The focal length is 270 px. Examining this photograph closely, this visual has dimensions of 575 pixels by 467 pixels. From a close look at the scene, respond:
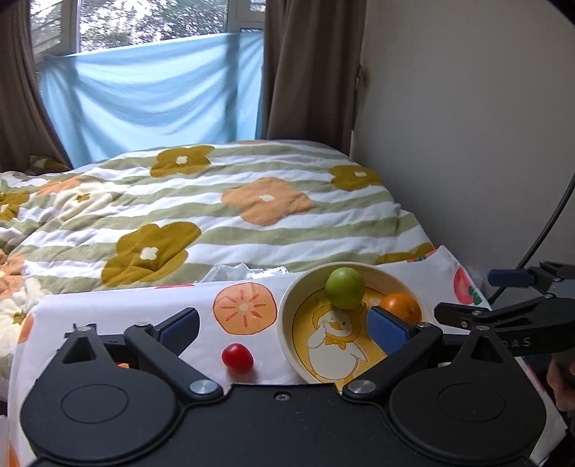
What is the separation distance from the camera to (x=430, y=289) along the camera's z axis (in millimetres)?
383

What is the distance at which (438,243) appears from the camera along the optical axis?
3.102 ft

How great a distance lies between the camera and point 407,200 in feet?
3.562

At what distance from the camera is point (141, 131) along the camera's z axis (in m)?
1.254

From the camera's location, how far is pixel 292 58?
1.081 m

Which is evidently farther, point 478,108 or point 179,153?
point 179,153

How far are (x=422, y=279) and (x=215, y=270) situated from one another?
14.59 inches

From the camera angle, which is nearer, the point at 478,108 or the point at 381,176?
the point at 478,108

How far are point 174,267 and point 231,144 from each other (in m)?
0.781

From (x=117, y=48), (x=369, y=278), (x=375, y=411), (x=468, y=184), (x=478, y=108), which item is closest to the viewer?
(x=375, y=411)

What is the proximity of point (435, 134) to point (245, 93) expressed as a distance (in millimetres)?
1030

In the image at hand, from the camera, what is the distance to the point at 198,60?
1.116 metres

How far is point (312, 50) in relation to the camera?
1.057 metres

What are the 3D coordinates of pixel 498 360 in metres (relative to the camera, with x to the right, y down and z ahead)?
(0.074, 0.038, 0.063)

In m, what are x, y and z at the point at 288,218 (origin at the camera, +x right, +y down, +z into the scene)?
(0.017, -0.092, 0.807)

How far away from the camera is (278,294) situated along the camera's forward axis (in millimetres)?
361

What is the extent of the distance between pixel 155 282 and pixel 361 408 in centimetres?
60.3

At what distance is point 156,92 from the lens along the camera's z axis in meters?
1.154

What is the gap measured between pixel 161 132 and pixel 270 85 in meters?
0.657

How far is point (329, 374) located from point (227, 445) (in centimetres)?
25.6

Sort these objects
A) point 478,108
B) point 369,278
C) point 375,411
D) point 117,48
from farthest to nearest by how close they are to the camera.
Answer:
point 117,48
point 478,108
point 369,278
point 375,411

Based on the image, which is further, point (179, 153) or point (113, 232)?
point (179, 153)

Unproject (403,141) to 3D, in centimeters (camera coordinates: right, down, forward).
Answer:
(52.8, -47.4, 102.3)
